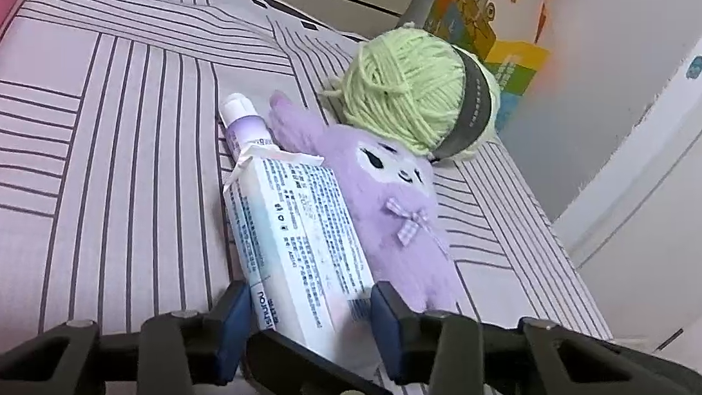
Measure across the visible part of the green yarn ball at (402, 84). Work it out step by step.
Real span ≈ 6.4 cm
Edge pixels: (352, 62), (458, 109)
Span in pixels = √((458 - 352)² + (109 - 62)²) = 116 px
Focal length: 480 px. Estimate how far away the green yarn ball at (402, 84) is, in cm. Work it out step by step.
Depth = focal length × real span / span in pixels = 480 × 6.4 / 116 = 26.5 cm
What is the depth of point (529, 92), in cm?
72.3
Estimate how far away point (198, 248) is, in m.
0.189
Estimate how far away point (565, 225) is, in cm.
65.5
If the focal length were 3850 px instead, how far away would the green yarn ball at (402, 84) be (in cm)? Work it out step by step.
Depth = focal length × real span / span in pixels = 3850 × 6.4 / 116 = 212.4 cm
